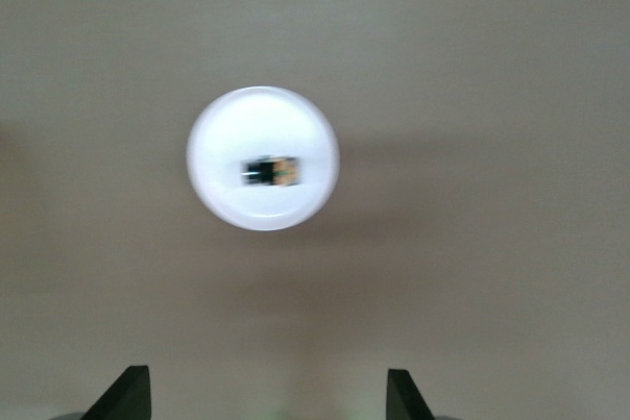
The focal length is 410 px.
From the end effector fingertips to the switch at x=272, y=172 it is 14.3 in.
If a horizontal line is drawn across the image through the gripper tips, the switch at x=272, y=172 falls above it.
